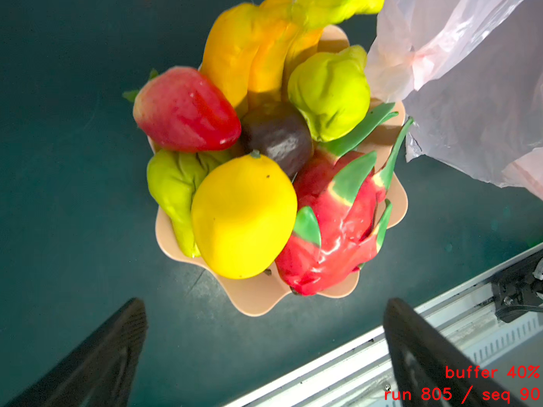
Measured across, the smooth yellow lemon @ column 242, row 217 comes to 0.07 meters.
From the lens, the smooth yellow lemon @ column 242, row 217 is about 0.15 meters away.
